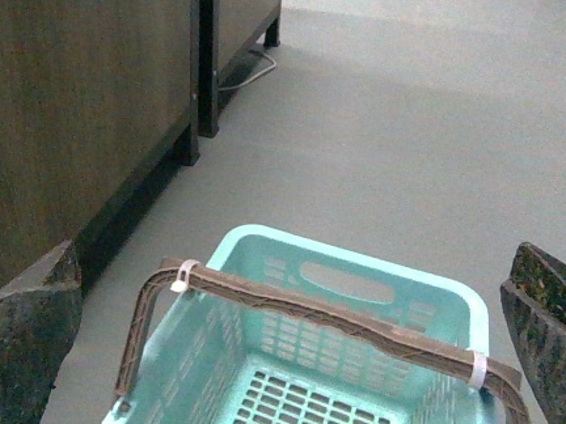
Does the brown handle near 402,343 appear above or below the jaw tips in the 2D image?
below
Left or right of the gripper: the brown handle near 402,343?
right
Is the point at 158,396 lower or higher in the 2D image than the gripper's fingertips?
lower
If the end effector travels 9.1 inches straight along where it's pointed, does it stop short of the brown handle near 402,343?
no
